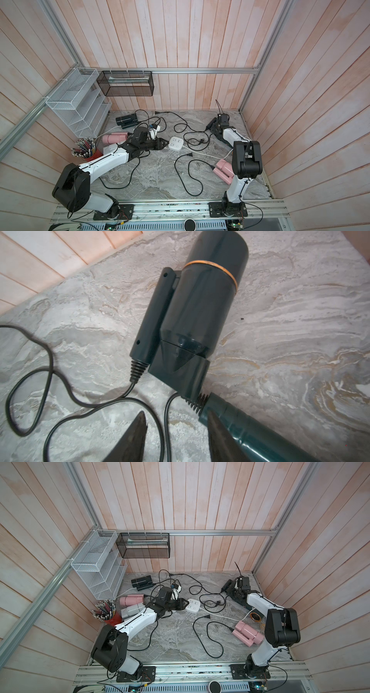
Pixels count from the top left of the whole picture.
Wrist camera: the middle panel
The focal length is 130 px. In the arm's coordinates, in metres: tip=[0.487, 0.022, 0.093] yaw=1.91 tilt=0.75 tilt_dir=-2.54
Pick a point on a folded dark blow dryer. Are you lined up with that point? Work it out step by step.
Folded dark blow dryer: at (200, 300)
Going straight down, the gripper lands at: (189, 405)
Offset right in the picture ≈ 0.018 m
Offset up in the picture ≈ 0.094 m
Picture right, in the arm's axes = (cos(yaw), sin(yaw)) = (cos(1.91), sin(1.91)) = (-0.333, 0.943)
Picture up, in the arm's axes = (-sin(yaw), cos(yaw)) = (-0.943, -0.333)
Move = offset right × picture right + offset up × picture up = 0.018 × (-0.333, 0.943) + 0.094 × (-0.943, -0.333) = (-0.095, -0.014) m
Goal = tip + move = (0.487, 0.022) + (-0.095, -0.014) = (0.392, 0.008) m
Distance to move = √((-0.095)² + (-0.014)²) = 0.096 m
Lined up (within 0.02 m)? 0.096 ≥ 0.02, so no
